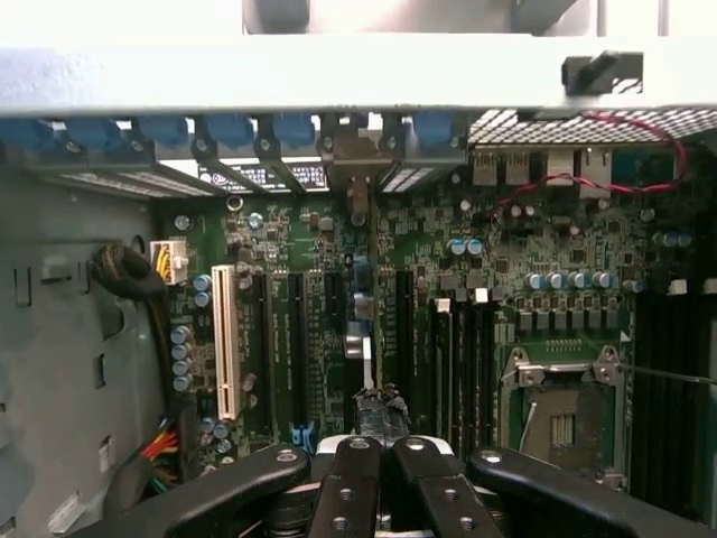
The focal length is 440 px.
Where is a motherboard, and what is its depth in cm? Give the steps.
Pixel: (466, 294)
Edge pixels: (171, 300), (634, 323)
Span in the image = √((634 − 171)² + (323 − 300)²) = 464 px
True span ≈ 27.3 cm
Depth = focal length × true span ÷ span in the image = 440 × 27.3 ÷ 464 = 25.9 cm
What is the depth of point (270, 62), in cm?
10.0
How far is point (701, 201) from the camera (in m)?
0.258
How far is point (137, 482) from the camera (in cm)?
20.0
